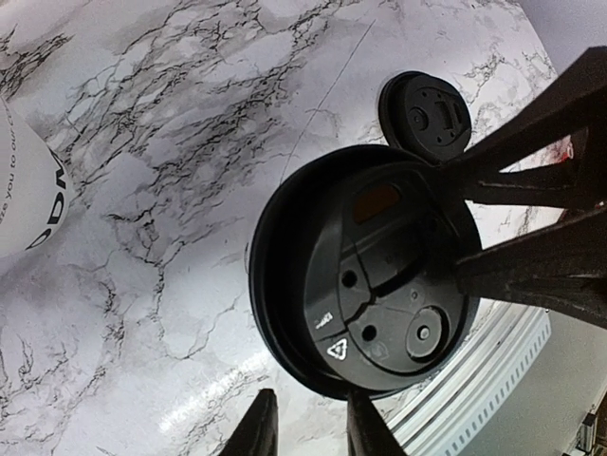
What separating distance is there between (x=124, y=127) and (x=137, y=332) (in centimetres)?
12.6

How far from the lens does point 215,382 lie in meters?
0.188

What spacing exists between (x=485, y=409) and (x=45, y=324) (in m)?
0.409

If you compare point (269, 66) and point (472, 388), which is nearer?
point (269, 66)

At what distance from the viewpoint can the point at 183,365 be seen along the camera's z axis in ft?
0.593

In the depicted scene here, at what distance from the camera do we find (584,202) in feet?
0.320

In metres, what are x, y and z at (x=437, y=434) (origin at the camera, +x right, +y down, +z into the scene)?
(0.127, 0.198, 0.257)

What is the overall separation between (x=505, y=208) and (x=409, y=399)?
0.676 ft

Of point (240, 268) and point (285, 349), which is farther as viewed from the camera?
point (240, 268)

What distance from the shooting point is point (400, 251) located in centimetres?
9.4

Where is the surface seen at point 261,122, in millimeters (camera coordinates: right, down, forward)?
(-31, -73, 199)

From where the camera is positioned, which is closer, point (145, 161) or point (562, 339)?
point (145, 161)

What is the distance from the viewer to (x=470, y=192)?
0.344ft

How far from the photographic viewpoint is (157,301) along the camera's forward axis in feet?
0.580

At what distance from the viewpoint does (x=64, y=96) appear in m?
0.153

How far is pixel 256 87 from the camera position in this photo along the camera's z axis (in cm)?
19.8

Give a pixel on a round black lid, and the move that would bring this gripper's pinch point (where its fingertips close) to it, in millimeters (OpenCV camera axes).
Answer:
(365,286), offset (15, -38, -4)

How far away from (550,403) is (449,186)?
485mm
